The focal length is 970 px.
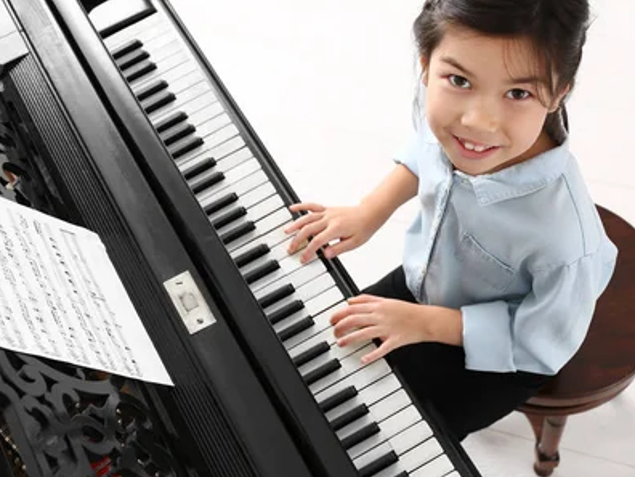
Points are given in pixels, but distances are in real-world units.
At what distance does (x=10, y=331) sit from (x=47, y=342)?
0.16ft

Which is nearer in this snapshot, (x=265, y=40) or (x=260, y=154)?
(x=260, y=154)

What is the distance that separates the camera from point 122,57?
196 cm

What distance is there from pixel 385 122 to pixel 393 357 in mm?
1298

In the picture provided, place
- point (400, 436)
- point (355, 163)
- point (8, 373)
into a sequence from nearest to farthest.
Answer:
point (8, 373)
point (400, 436)
point (355, 163)

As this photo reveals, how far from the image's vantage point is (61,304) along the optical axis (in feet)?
4.10

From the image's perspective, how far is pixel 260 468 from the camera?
1346 mm

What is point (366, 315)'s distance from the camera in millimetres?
1608

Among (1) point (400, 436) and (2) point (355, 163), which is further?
(2) point (355, 163)

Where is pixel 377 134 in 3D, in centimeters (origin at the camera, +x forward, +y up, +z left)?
(296, 32, -18)

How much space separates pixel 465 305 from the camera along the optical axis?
68.0 inches

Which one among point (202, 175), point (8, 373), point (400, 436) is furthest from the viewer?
point (202, 175)

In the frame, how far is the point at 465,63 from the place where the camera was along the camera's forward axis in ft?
4.34

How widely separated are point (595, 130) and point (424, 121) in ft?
4.38

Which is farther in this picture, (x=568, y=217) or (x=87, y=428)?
(x=568, y=217)

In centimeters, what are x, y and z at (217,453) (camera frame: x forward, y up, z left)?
(136, -30, 14)

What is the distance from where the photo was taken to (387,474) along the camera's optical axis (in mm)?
1497

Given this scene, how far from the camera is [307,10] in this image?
3.26 m

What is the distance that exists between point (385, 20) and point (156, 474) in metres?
2.25

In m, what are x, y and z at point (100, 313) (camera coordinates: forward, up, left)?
(1.29, -0.10, 0.29)

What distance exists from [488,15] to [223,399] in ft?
2.12

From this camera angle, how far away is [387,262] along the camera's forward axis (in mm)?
2709

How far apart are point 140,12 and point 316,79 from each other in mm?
1139
